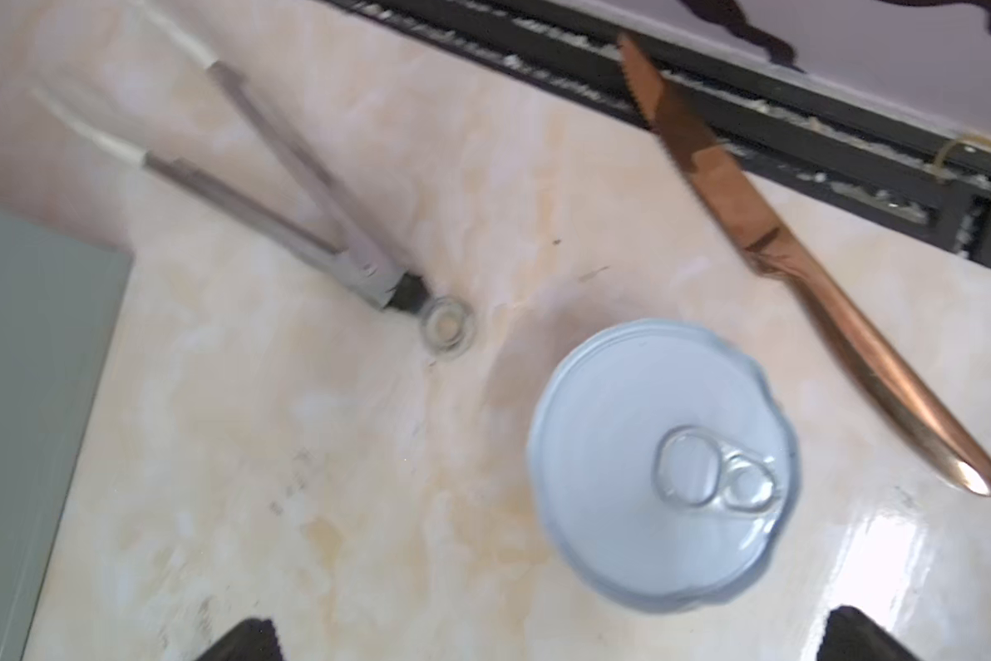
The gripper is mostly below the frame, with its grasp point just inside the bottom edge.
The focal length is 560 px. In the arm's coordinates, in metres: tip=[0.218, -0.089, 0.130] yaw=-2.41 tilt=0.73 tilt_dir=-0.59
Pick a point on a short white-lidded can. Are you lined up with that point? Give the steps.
Short white-lidded can: at (662, 445)
Where the gripper would land if it went straight down: (589, 571)
Offset right in the image ≈ 0.021 m
Offset up in the image ≈ 0.032 m
Image right, in the arm's axes = (cos(yaw), sin(yaw)) = (cos(-2.41), sin(-2.41)) = (-0.744, -0.668)
Image up, in the arm's axes = (-sin(yaw), cos(yaw)) = (0.668, -0.744)
Move = offset right × image right + offset up × image up = 0.021 × (-0.744, -0.668) + 0.032 × (0.668, -0.744) = (0.006, -0.038) m
Target = tip + move = (0.218, -0.089) + (0.006, -0.038) = (0.224, -0.127) m
Distance to move = √(0.006² + (-0.038)²) = 0.038 m
Lined up (within 0.02 m)? 0.038 ≥ 0.02, so no
